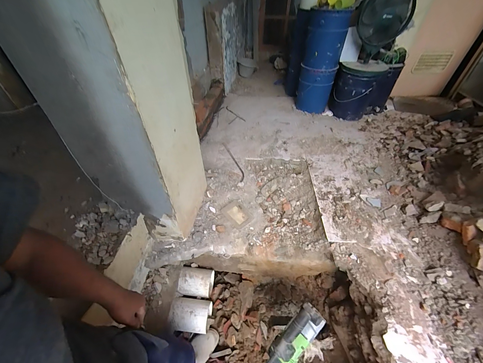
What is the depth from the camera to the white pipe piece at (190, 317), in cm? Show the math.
Edges: (168, 314), (211, 314)
Real size across the line of sight ≈ 21.2 cm
Apparent size = 211 - 168 = 43 px
Focal length ≈ 210 px
Distance = focal length × real size / apparent size = 210 × 21.2 / 43 = 103.5 cm
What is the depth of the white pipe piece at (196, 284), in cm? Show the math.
Edges: (178, 279), (213, 284)
Real size across the line of sight ≈ 19.4 cm
Apparent size = √((213 - 178)² + (284 - 279)²) = 35 px
Distance = focal length × real size / apparent size = 210 × 19.4 / 35 = 116.4 cm
